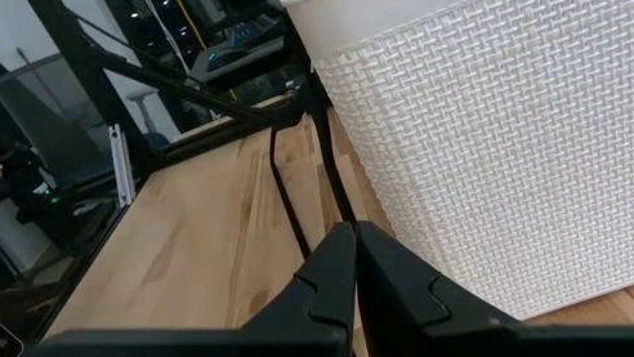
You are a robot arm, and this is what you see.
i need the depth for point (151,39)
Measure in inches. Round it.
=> Approximately 133 inches.
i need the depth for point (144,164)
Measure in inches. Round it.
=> Approximately 31 inches.
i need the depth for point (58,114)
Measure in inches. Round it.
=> Approximately 100 inches.
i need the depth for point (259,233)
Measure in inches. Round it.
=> Approximately 18 inches.
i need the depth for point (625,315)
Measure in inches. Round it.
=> Approximately 9 inches.
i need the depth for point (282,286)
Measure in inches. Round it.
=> Approximately 14 inches.
